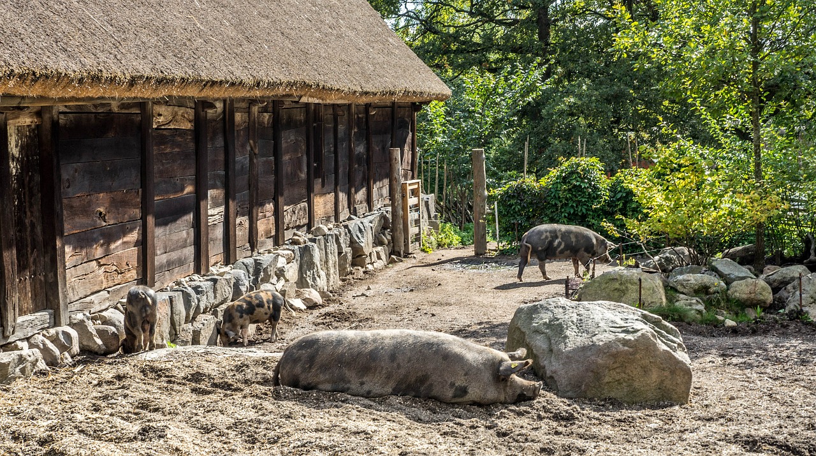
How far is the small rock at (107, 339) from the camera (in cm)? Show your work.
Endpoints: (101, 325), (112, 353)
Actual size: about 25.9 cm
Size in the image = sqrt((112 - 101)^2 + (353 - 325)^2) = 30 px
Focal length: about 800 px
Distance = focal length * actual size / size in the image = 800 * 25.9 / 30 = 690.7 cm
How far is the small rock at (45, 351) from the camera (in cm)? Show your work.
Endpoints: (31, 336), (60, 363)
Actual size: about 30.1 cm
Size in the image = sqrt((60 - 31)^2 + (363 - 336)^2) = 40 px
Distance = focal length * actual size / size in the image = 800 * 30.1 / 40 = 602.0 cm
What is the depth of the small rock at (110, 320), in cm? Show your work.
Endpoints: (99, 314), (124, 331)
Actual size: about 25.6 cm
Size in the image = sqrt((124 - 99)^2 + (331 - 314)^2) = 30 px
Distance = focal length * actual size / size in the image = 800 * 25.6 / 30 = 682.7 cm
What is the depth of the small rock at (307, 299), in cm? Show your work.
Endpoints: (295, 297), (321, 297)
Actual size: about 33.3 cm
Size in the image = 321 - 295 = 26 px
Distance = focal length * actual size / size in the image = 800 * 33.3 / 26 = 1024.6 cm
